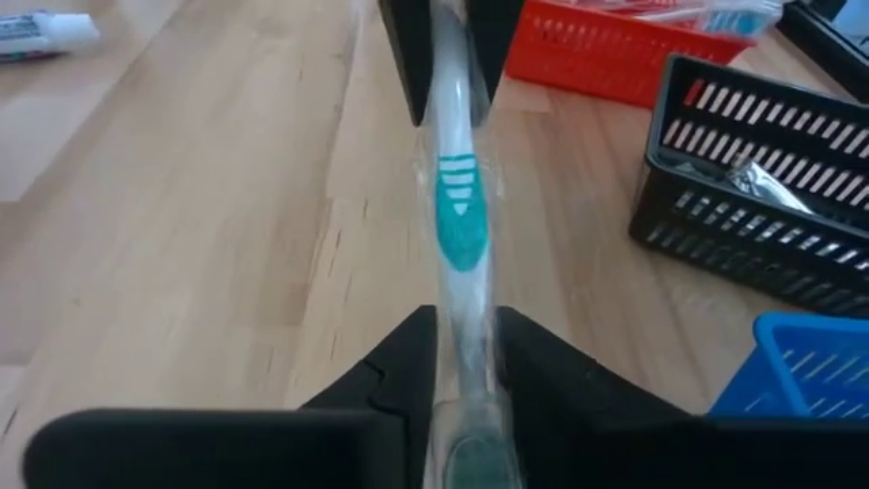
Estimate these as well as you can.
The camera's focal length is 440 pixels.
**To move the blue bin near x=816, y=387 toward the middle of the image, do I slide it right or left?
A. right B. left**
B

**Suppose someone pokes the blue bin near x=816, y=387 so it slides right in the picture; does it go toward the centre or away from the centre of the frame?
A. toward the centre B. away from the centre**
B

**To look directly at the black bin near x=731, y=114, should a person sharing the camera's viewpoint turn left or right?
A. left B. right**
B

